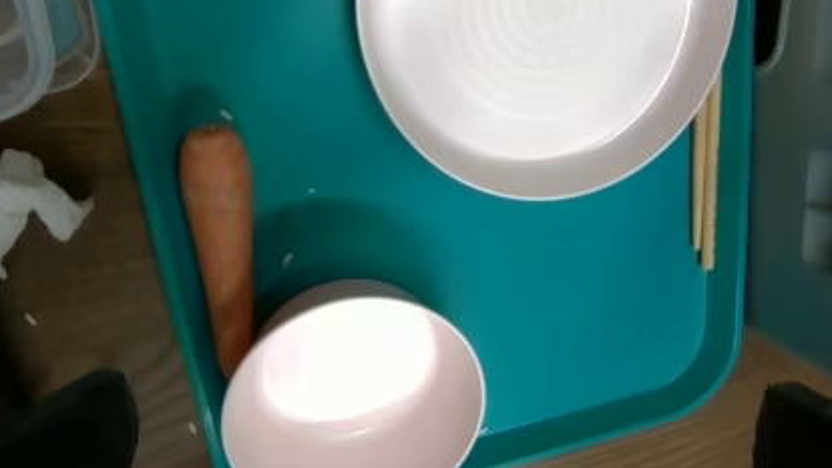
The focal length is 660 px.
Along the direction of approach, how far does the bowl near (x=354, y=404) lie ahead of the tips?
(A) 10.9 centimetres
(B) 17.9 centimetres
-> B
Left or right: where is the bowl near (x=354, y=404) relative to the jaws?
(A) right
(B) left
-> B
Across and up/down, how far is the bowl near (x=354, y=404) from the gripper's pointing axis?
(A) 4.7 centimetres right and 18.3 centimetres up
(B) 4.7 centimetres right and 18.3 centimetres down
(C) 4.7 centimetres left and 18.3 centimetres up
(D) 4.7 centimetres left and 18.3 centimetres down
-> D
